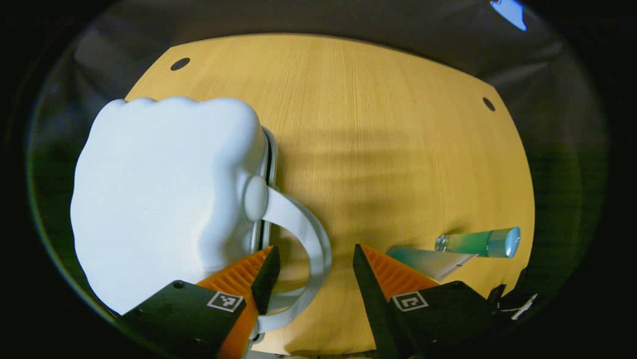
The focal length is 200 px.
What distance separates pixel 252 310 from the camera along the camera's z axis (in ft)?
0.233

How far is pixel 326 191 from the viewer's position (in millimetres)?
245

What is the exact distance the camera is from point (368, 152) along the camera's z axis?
0.266 meters

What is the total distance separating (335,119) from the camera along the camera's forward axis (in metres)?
0.276

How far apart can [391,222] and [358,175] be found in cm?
8.5

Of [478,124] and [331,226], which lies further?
[478,124]

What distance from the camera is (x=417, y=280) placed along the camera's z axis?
8.5cm

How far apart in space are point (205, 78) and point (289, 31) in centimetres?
24.8

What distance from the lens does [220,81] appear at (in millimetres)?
283

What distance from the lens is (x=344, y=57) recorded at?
326 mm

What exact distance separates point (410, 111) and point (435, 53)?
0.263m

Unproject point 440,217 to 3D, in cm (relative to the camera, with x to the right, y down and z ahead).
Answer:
(18.4, 6.8, 24.9)

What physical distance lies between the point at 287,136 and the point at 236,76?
185 millimetres

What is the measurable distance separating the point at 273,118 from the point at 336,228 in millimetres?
195

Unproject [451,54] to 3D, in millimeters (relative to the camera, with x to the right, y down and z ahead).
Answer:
(344, -356, 307)

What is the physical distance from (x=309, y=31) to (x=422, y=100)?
1.058ft

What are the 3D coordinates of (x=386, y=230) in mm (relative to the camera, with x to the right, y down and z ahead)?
(89, 77, 236)

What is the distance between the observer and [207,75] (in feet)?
0.940

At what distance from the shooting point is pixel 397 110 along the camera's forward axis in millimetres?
295

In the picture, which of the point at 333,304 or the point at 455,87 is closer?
the point at 333,304
